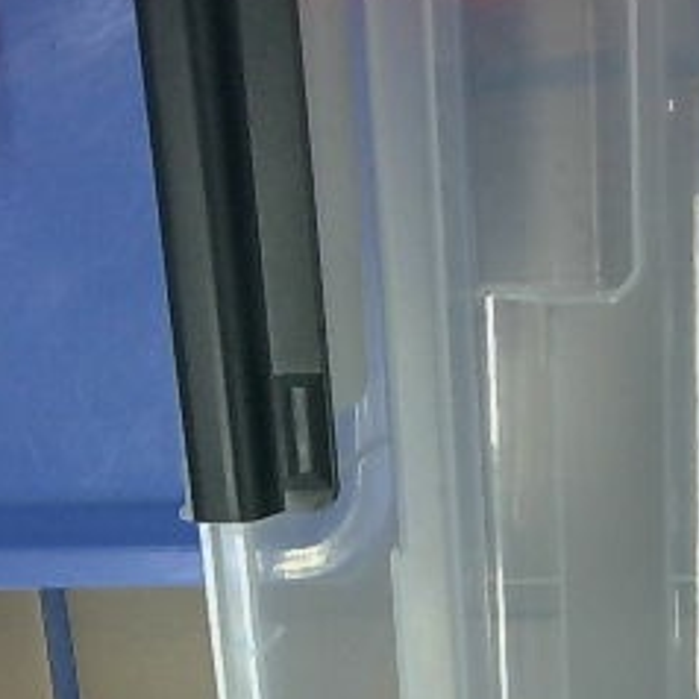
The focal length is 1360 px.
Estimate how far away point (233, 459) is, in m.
0.274
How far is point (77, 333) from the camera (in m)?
0.451
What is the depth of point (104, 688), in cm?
48.4
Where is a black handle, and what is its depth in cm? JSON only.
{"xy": [233, 165], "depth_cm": 26.3}
